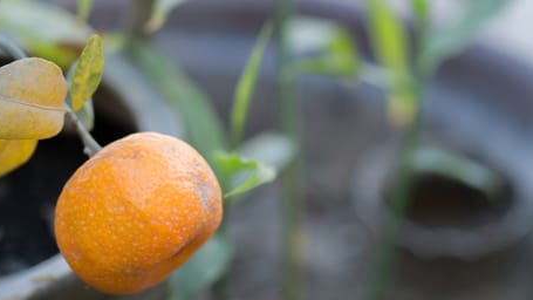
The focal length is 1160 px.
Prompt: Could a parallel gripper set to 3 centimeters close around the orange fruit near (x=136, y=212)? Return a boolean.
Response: False

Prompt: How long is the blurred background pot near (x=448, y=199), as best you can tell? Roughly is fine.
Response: About 12 centimeters.

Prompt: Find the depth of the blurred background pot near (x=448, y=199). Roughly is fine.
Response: About 80 centimeters.

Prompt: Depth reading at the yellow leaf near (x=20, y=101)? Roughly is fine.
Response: About 37 centimeters.

